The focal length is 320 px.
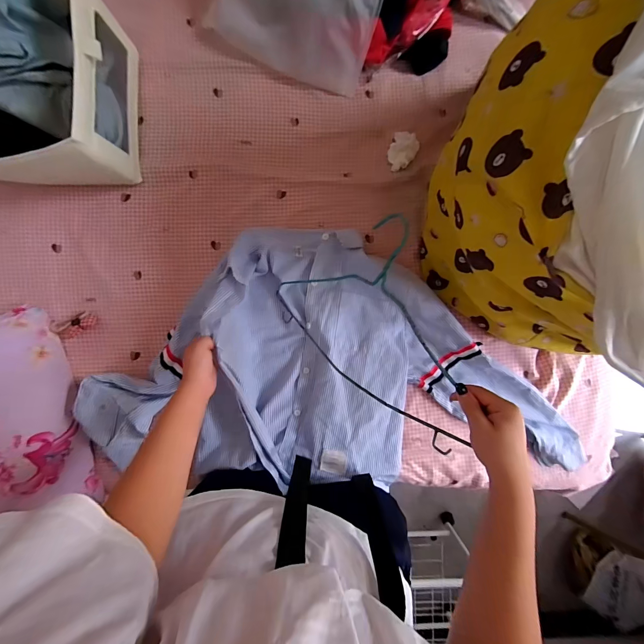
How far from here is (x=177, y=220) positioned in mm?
636

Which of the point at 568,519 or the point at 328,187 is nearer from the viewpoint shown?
the point at 328,187

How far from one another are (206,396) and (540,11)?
633mm

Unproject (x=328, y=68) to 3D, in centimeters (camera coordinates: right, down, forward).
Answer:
(1.2, -49.6, 61.7)

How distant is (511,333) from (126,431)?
0.75 m

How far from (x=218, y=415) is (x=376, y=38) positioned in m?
0.79

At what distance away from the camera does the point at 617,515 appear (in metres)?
1.26

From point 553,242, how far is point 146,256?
0.66m

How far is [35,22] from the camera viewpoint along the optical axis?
20.65 inches

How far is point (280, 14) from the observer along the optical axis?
592mm

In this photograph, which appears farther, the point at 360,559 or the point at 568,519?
the point at 568,519

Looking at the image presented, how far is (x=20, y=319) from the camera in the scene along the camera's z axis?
1.905 ft

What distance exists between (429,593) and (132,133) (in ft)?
3.22

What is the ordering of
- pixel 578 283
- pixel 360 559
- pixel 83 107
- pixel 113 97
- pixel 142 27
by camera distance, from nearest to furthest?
pixel 578 283, pixel 360 559, pixel 83 107, pixel 113 97, pixel 142 27

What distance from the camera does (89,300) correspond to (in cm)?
62.4

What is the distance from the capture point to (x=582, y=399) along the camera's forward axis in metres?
0.68

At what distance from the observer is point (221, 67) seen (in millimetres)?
654

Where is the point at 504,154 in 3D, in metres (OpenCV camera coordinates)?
(0.193, -0.178, 0.335)

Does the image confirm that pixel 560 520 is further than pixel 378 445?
Yes

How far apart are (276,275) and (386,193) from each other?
0.924 ft

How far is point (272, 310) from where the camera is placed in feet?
2.09

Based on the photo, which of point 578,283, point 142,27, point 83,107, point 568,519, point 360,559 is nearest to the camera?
point 578,283

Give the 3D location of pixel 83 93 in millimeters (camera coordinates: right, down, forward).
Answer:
(-365, -349, 483)
